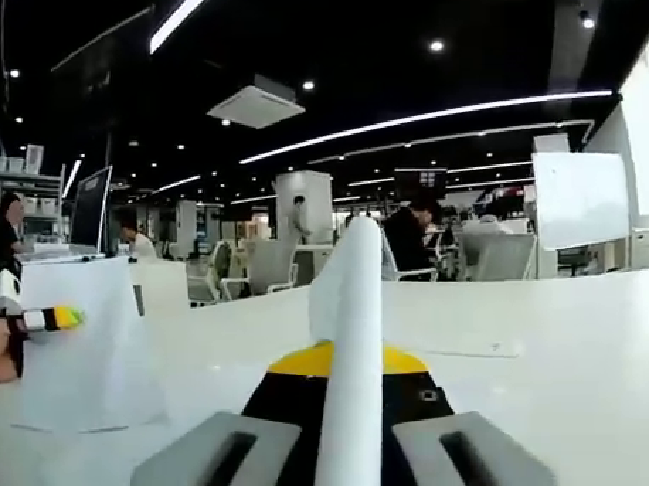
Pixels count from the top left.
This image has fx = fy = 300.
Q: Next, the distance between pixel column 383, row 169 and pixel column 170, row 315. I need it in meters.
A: around 4.97m
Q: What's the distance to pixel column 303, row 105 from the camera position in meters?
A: around 3.70m
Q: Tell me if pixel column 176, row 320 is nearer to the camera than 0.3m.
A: nope
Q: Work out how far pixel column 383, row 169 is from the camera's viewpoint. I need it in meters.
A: around 5.18m
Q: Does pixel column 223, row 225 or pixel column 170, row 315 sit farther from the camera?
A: pixel column 223, row 225
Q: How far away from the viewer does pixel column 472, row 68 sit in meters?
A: around 2.85m
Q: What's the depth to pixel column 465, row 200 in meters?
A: around 4.94m
